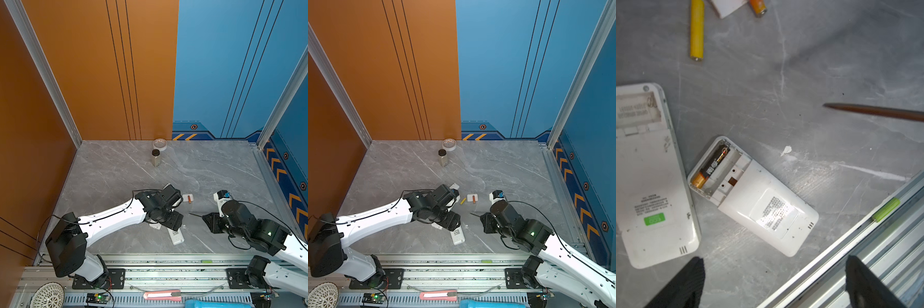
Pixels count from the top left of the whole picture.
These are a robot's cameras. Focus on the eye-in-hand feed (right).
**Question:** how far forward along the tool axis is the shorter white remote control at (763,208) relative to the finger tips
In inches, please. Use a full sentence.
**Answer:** The remaining forward travel before the fingers are even with the shorter white remote control at (763,208) is 3 inches.

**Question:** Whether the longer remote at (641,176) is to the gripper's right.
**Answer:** no

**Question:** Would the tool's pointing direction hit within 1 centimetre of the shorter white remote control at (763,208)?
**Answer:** no

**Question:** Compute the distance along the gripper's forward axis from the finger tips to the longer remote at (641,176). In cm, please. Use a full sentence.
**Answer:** The longer remote at (641,176) lies ahead of the gripper tips, along the gripper axis, by 7 centimetres.

